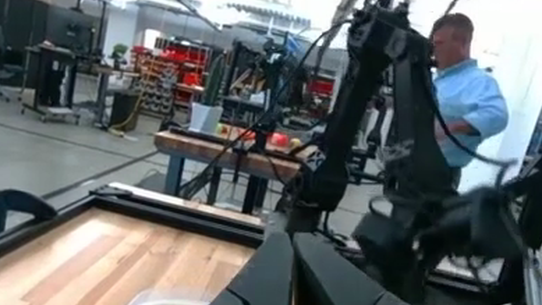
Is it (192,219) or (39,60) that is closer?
(192,219)

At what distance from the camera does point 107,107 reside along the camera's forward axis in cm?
525.9

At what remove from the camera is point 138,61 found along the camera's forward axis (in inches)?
204.28

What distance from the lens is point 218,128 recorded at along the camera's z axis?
2.02 meters

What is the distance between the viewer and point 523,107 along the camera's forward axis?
166.00 inches

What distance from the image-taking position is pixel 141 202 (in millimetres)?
791

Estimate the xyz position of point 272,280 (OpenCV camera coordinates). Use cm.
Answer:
(0.0, 2.2, 7.7)

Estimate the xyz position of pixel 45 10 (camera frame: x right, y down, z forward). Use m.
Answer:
(-2.535, -1.592, 5.051)

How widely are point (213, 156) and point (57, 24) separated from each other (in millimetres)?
4318

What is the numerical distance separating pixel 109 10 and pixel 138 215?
5143 millimetres

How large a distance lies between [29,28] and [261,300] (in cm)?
577.9

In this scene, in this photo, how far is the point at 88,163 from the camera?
3833 millimetres

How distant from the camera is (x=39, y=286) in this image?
46.9 cm

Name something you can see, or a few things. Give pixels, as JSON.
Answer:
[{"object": "person", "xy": [464, 77]}]

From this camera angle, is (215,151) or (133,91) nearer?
(215,151)

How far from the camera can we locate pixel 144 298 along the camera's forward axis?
497 millimetres

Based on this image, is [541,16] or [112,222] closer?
[112,222]

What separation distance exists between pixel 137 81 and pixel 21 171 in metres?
2.15
